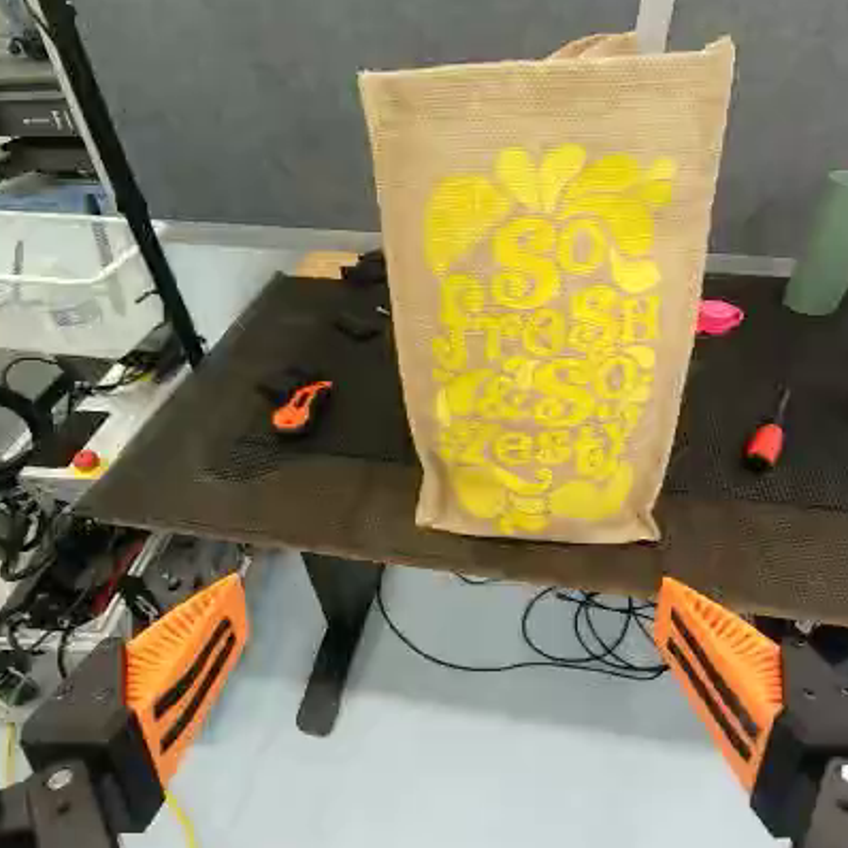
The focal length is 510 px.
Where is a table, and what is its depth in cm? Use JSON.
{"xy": [252, 435], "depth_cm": 56.8}
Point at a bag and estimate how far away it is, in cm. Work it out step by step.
Location: (550, 359)
Edge pixels: (545, 58), (609, 542)
Size in the image = √((609 − 545)² + (542 − 58)²) = 488 px
Physical size ≈ 34.5 cm
Distance = focal length × physical size / size in the image = 510 × 34.5 / 488 = 36.1 cm
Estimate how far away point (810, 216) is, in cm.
80.9
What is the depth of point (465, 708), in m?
0.966
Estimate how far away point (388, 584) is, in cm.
115.0
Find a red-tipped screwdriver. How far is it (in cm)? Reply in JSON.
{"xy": [770, 435], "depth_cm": 51.8}
